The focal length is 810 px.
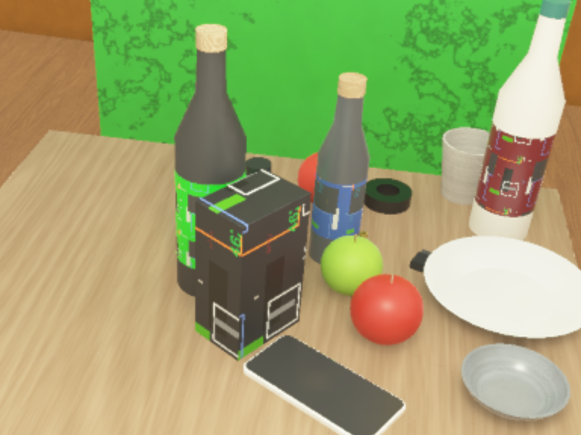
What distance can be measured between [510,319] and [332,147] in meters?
0.279

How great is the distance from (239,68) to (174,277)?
0.583 meters

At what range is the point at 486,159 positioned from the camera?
1032mm

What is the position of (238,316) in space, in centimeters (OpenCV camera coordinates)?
(-5.2, 9.9, 80.4)

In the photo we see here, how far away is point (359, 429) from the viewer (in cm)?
75.6

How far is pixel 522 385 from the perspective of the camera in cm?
82.9

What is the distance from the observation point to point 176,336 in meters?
0.863

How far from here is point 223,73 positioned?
0.808m

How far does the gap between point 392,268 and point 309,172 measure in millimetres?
175

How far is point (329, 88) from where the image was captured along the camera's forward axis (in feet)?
4.687

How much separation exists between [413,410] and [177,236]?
31.8 centimetres

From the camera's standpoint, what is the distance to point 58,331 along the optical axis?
85.6 cm

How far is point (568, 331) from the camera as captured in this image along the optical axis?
34.58 inches

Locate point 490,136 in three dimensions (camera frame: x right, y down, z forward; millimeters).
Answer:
(245, -99, 1018)

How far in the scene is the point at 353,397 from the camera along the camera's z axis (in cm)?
79.1

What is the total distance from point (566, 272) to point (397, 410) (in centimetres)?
32.5

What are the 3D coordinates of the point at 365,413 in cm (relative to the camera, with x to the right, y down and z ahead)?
(7.2, 18.9, 77.5)

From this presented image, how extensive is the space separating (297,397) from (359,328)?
11.2 cm
